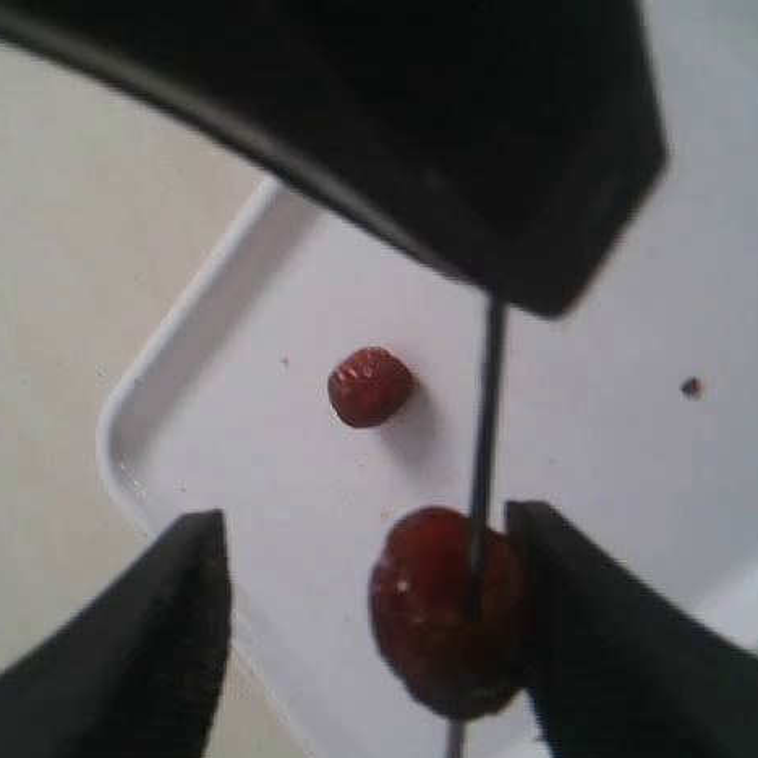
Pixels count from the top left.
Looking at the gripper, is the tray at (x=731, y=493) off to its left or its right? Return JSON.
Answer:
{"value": "right"}
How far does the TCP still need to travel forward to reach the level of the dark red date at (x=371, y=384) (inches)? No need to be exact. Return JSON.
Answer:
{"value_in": 5}
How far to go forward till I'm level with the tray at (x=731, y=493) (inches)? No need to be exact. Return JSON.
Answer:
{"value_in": 3}
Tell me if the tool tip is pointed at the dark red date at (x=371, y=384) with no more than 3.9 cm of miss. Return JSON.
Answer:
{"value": true}
